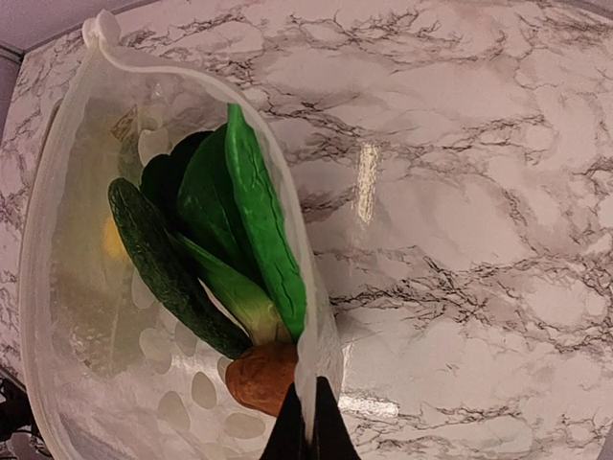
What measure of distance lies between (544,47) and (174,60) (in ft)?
1.487

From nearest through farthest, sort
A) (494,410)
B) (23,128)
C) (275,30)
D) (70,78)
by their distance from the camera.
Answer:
1. (494,410)
2. (275,30)
3. (70,78)
4. (23,128)

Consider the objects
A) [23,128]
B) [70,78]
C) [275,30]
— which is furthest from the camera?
[23,128]

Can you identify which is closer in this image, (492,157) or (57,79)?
(492,157)

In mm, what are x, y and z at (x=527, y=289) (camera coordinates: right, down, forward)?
(225, 61, 269)

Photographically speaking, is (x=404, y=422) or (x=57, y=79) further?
(x=57, y=79)

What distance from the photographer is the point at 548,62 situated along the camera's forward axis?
26.3 centimetres

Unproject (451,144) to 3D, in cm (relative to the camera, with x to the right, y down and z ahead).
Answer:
(14.9, -8.1, 29.2)

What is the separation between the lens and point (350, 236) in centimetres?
31.4

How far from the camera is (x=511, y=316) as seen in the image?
272mm

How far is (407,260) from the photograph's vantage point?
0.300 metres

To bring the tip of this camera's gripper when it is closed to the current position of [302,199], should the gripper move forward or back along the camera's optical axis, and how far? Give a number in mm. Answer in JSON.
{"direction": "forward", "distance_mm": 232}

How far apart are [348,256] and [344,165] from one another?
0.088m

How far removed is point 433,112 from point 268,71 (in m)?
0.183

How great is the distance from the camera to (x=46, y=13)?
404 mm

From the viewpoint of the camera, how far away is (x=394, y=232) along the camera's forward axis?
30.4 centimetres

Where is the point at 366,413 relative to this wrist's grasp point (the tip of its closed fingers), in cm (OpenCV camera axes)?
(6.9, 14.2, 20.9)

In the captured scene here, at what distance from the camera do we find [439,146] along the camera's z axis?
29.5cm

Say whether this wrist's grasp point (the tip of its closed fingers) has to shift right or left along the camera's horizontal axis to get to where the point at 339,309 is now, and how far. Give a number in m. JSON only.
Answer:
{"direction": "right", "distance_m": 0.039}

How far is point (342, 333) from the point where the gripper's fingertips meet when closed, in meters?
0.229

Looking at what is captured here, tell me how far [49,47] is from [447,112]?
2.350 ft

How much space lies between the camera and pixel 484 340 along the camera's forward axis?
27.8cm

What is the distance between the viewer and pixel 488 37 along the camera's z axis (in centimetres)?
28.1

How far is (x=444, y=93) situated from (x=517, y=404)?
33.6 cm

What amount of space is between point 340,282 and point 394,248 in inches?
2.38

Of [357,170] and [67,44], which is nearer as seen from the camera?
[357,170]

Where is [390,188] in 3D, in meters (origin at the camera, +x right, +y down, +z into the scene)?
(0.087, -0.037, 0.306)
